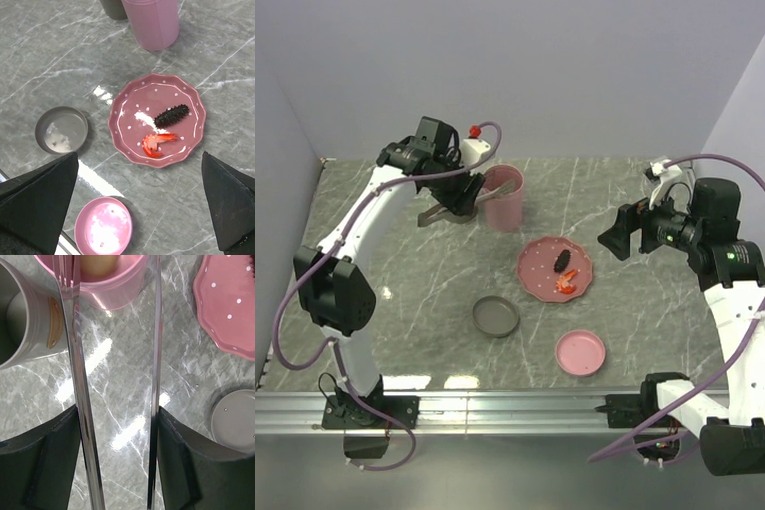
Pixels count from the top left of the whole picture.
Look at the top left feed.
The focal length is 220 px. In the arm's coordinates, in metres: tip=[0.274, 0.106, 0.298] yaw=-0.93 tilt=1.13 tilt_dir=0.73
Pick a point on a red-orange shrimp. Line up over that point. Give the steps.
Red-orange shrimp: pixel (156, 143)
Spot straight below the gripper: (173, 176)
Offset right in the image ≈ -0.031 m
Offset up in the image ≈ 0.063 m
Image right, in the arm's axes = (cos(yaw), sin(yaw)) = (cos(-0.93), sin(-0.93)) = (0.598, -0.802)
Image up, in the arm's axes = (-sin(yaw), cos(yaw)) = (0.802, 0.598)
Move = offset right × image right + offset up × image up = -0.031 × (0.598, -0.802) + 0.063 × (0.802, 0.598) = (0.032, 0.063) m
Target = tip + move = (0.274, 0.106) + (0.032, 0.063) = (0.306, 0.169) m
Length of the move = √(0.032² + 0.063²) = 0.071 m
Lined up to begin with (within 0.02 m)? 0.071 ≥ 0.02, so no
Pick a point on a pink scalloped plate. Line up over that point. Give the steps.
Pink scalloped plate: pixel (125, 122)
Spot straight below the gripper: (173, 176)
Offset right in the image ≈ -0.098 m
Offset up in the image ≈ 0.111 m
Image right, in the arm's axes = (cos(yaw), sin(yaw)) = (cos(-0.93), sin(-0.93)) = (0.598, -0.802)
Image up, in the arm's axes = (-sin(yaw), cos(yaw)) = (0.802, 0.598)
Move = offset right × image right + offset up × image up = -0.098 × (0.598, -0.802) + 0.111 × (0.802, 0.598) = (0.030, 0.145) m
Target = tip + move = (0.274, 0.106) + (0.030, 0.145) = (0.304, 0.251) m
Length of the move = √(0.030² + 0.145²) = 0.148 m
Lined up to begin with (within 0.02 m)? 0.148 ≥ 0.02, so no
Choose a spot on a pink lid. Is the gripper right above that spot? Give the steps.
Pink lid: pixel (102, 228)
Spot straight below the gripper: (173, 176)
Offset right in the image ≈ -0.139 m
Offset up in the image ≈ -0.101 m
Image right, in the arm's axes = (cos(yaw), sin(yaw)) = (cos(-0.93), sin(-0.93)) = (0.598, -0.802)
Image up, in the arm's axes = (-sin(yaw), cos(yaw)) = (0.802, 0.598)
Move = offset right × image right + offset up × image up = -0.139 × (0.598, -0.802) + (-0.101) × (0.802, 0.598) = (-0.164, 0.051) m
Target = tip + move = (0.274, 0.106) + (-0.164, 0.051) = (0.110, 0.157) m
Length of the move = √((-0.164)² + 0.051²) = 0.172 m
Lined up (within 0.02 m)? 0.172 ≥ 0.02, so no
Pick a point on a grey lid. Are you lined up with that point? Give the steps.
Grey lid: pixel (61, 129)
Spot straight below the gripper: (173, 176)
Offset right in the image ≈ -0.246 m
Offset up in the image ≈ 0.103 m
Image right, in the arm's axes = (cos(yaw), sin(yaw)) = (cos(-0.93), sin(-0.93)) = (0.598, -0.802)
Image up, in the arm's axes = (-sin(yaw), cos(yaw)) = (0.802, 0.598)
Move = offset right × image right + offset up × image up = -0.246 × (0.598, -0.802) + 0.103 × (0.802, 0.598) = (-0.065, 0.259) m
Target = tip + move = (0.274, 0.106) + (-0.065, 0.259) = (0.209, 0.365) m
Length of the move = √((-0.065)² + 0.259²) = 0.267 m
Lined up (within 0.02 m)? 0.267 ≥ 0.02, so no
